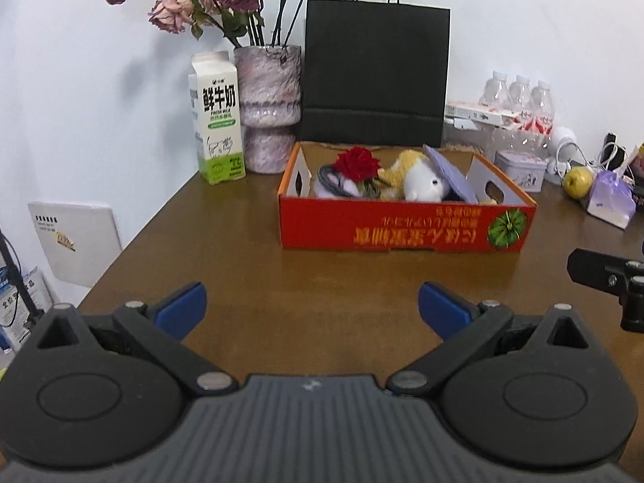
What's the actual width across the milk carton seen at 216,119?
~8.2 cm
Looking at this photo, is the milk carton seen at 216,119 or the brown table seen at 298,284 farther from where the picture was taken?
The milk carton
Which is at a greater distance from the camera, the black paper bag seen at 376,75 or the red cardboard box seen at 405,229?
The black paper bag
